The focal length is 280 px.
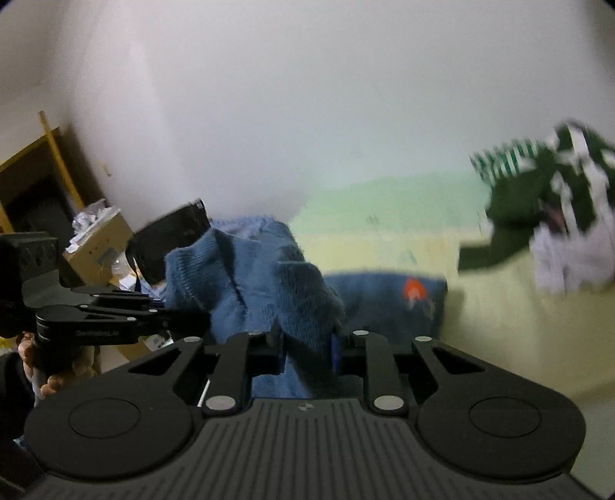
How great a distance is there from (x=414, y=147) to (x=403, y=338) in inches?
19.56

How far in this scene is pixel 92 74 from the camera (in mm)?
997

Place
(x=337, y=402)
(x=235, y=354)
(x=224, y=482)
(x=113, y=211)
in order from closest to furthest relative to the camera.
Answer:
(x=224, y=482), (x=337, y=402), (x=235, y=354), (x=113, y=211)

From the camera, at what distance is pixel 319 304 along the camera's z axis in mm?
116

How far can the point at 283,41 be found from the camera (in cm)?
57.3

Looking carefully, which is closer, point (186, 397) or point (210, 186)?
point (186, 397)

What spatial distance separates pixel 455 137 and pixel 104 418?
0.67 metres

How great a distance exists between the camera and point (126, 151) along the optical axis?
1.23m

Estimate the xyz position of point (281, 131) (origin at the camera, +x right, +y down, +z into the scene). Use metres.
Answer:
(-0.073, -0.329, 0.749)

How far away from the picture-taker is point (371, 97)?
57.7 centimetres

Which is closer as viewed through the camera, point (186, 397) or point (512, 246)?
point (186, 397)

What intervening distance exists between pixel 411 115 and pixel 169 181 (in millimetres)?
1059

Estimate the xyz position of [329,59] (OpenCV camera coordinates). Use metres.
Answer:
(0.050, -0.441, 0.560)

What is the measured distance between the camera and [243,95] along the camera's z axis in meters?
0.73

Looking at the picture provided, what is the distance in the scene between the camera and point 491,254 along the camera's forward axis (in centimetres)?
34.2

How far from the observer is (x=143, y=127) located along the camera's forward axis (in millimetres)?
1041

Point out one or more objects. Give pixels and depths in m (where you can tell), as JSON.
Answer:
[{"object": "sweater", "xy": [269, 276]}, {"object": "black bag", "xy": [169, 238], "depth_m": 0.724}]

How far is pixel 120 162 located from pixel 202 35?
1028mm
